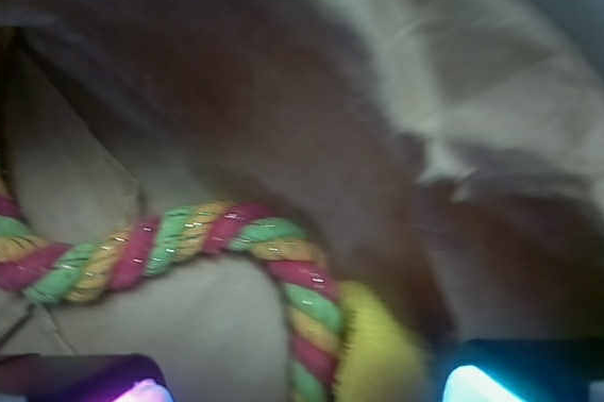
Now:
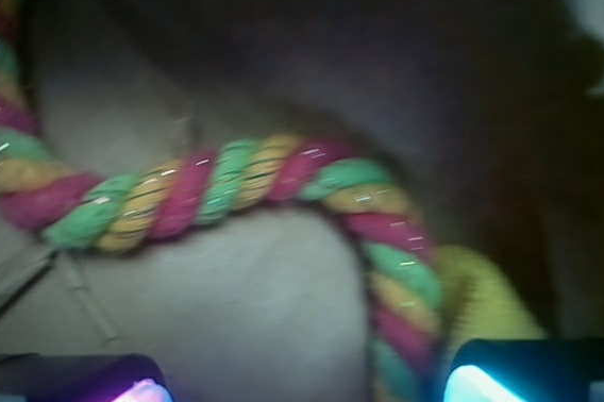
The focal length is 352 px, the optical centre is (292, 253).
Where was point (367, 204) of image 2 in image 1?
[278, 254]
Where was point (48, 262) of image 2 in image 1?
[27, 313]
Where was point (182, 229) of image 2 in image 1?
[134, 281]
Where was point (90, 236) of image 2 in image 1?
[61, 292]
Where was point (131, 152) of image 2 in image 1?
[91, 219]
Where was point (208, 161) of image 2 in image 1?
[152, 228]
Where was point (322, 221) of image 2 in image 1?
[251, 266]
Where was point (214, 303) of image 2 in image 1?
[163, 336]
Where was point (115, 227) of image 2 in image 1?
[80, 284]
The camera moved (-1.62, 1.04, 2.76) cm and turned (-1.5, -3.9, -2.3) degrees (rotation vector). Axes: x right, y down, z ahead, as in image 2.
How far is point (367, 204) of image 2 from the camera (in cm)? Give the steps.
Match in image 1: (278, 254)
Lens distortion: small
With the camera's turn undone = (278, 254) rotated by (1.5, 3.9, 2.3) degrees = (302, 245)
Shift in x = 302 − 367 = -65 px
Pixels from centre = 302 − 292 = 10 px
Depth = (focal length × move right − pixels from centre × move ahead) / shift = (352 × (-1.62) − 10 × 2.76) / (-65) = (-570.24 − 27.6) / (-65) = -597.84 / (-65) = 9.2 cm
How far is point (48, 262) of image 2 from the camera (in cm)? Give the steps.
Match in image 1: (27, 313)
Lens distortion: too large to triangulate
Estimated depth ≈ 8.8 cm
